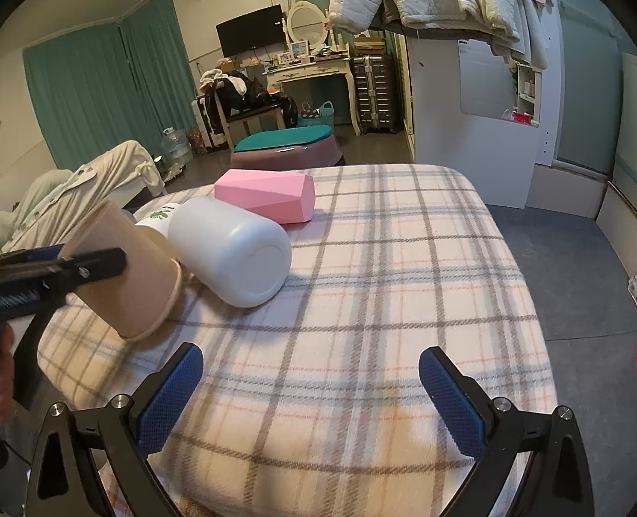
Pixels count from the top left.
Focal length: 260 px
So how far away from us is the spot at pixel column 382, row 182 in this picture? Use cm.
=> ~32cm
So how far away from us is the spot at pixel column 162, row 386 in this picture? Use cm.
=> ~7cm
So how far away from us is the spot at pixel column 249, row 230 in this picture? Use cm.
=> ~17cm
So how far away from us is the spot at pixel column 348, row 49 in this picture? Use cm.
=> ~172cm
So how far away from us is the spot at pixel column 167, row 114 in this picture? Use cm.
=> ~275cm
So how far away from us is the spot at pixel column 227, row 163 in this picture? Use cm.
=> ~216cm
